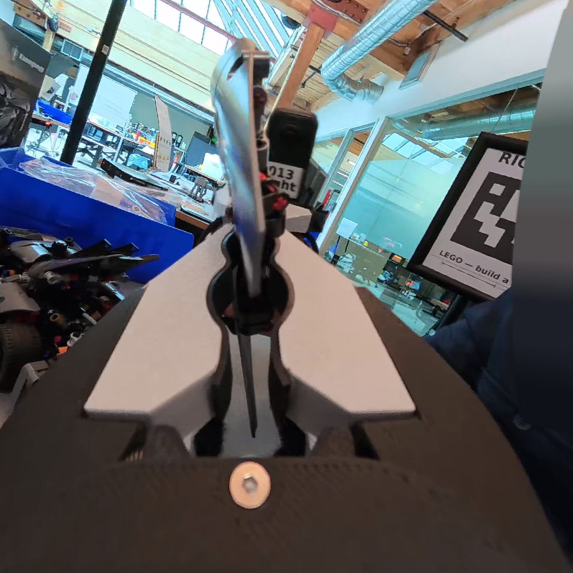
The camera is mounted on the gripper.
spatial distance the blue bin at [64, 205] to the framed marker sign at [483, 217] = 29.1 inches
pixel [102, 332] depth value = 3.0 inches
range delta the framed marker sign at [483, 217] minus the blue bin at [64, 205] = 11.9 inches
camera depth of pixel [381, 115] = 169.5 inches
the black pole at [115, 18]-pixel [472, 250] closer to camera = Pixel [472, 250]
viewer distance to the Lego sub-assembly at [238, 141] = 3.6 inches
distance from camera to pixel [390, 118] = 164.2 inches
